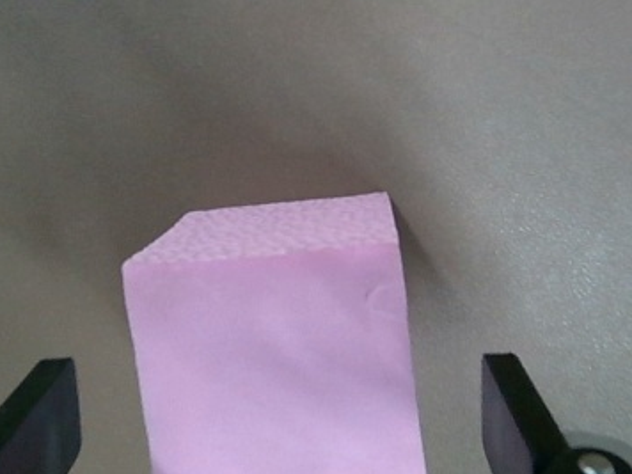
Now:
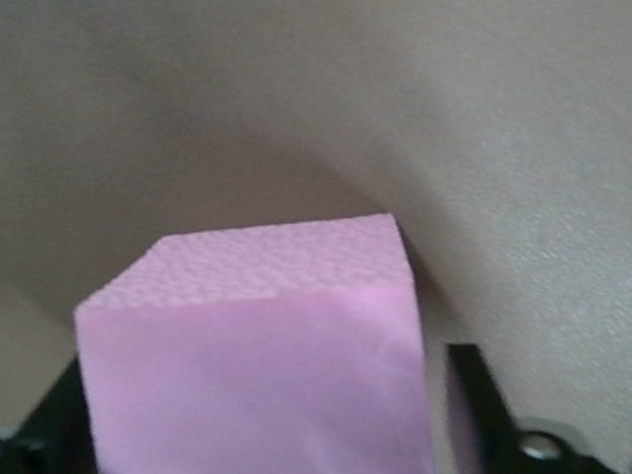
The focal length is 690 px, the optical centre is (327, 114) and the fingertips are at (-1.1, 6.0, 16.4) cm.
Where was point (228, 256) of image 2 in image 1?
[245, 226]
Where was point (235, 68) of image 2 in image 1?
[249, 65]
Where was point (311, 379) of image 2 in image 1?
[315, 321]
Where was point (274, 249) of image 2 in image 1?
[284, 220]
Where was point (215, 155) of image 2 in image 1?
[233, 141]
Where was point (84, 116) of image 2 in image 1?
[118, 107]
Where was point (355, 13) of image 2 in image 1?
[354, 17]
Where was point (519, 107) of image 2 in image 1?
[498, 99]
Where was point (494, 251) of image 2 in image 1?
[476, 225]
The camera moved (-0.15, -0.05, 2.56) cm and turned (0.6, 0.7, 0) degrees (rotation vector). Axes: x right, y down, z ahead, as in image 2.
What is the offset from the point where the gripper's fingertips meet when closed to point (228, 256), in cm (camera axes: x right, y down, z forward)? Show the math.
Same point in image 1: (245, 226)
Lens distortion: small
Corrected for the turn = (245, 226) rotated by (-0.6, -0.7, 0) degrees = (236, 234)
Parallax in y = 234 − 256 = -22 px
Pixels from centre = 234 − 114 = 120 px
Depth = (focal length × move down − pixels from centre × move ahead) / parallax = (690 × (-0.05) − 120 × 2.56) / (-22) = (-34.5 − 307.2) / (-22) = -341.7 / (-22) = 15.5 cm
Right of the camera = (x − centre x) × depth / focal length = (228 − 327) × 15.5 / 690 = -2.2 cm
Down from the camera = (y − centre y) × depth / focal length = (256 − 114) × 15.5 / 690 = 3.2 cm
Offset = (right, down, depth) − fingertips = (-2.2, 3.2, 15.5) − (-1.1, 6.0, 16.4) = (-1.1, -2.8, -0.9) cm
Would the fingertips close on that exact spot? no
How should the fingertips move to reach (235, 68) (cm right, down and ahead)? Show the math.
Same point in image 1: (249, 65)
Lens distortion: small
Corrected for the turn = (249, 65) rotated by (-0.6, -0.7, 0) degrees = (241, 72)
Parallax in x = 241 − 235 = 6 px, too small to triangulate
Estimated depth ≈ 17.5 cm
Right of the camera = (x − centre x) × depth / focal length = (235 − 327) × 17.5 / 690 = -2.3 cm
Down from the camera = (y − centre y) × depth / focal length = (68 − 114) × 17.5 / 690 = -1.2 cm
Offset = (right, down, depth) − fingertips = (-2.3, -1.2, 17.5) − (-1.1, 6.0, 16.4) = (-1.2, -7.2, 1.1) cm
Would the fingertips close on that exact spot? no
